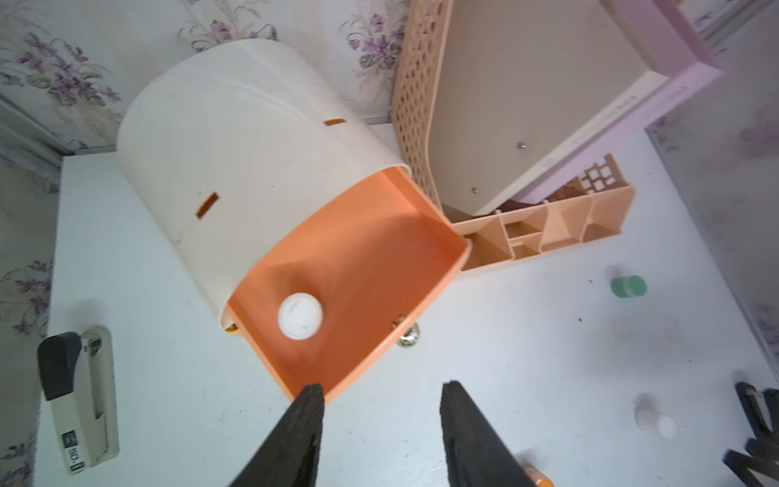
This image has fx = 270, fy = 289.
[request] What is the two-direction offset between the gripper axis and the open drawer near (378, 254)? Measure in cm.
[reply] left 0.6; down 4.2
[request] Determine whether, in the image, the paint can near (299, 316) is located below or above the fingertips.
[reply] Above.
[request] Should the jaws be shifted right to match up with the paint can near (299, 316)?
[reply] No.
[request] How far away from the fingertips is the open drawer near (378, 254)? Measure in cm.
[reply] 17.3
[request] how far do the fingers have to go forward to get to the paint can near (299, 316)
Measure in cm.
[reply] 9.9
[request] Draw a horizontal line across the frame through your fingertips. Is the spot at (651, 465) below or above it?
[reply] Below.
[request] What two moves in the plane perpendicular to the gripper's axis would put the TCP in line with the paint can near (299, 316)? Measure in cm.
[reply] left 6.5; down 5.4
